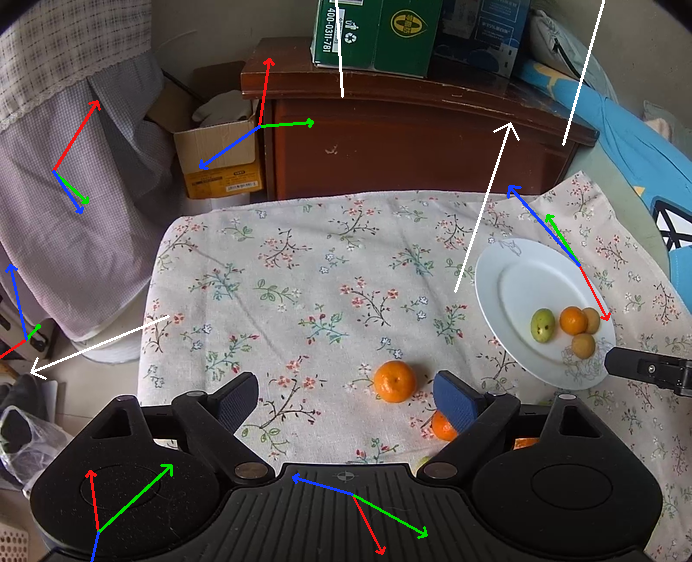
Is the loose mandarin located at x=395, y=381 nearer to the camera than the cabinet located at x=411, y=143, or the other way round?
The loose mandarin.

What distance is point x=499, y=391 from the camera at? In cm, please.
26.1 cm.

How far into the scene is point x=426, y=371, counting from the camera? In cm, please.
26.5 cm.

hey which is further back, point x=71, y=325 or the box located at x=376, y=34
Point x=71, y=325.

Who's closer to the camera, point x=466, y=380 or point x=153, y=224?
Point x=466, y=380.

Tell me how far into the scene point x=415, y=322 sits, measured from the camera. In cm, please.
29.4 cm.

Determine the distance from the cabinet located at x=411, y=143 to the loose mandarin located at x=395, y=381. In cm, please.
27.4 cm.

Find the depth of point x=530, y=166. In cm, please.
39.6 cm.

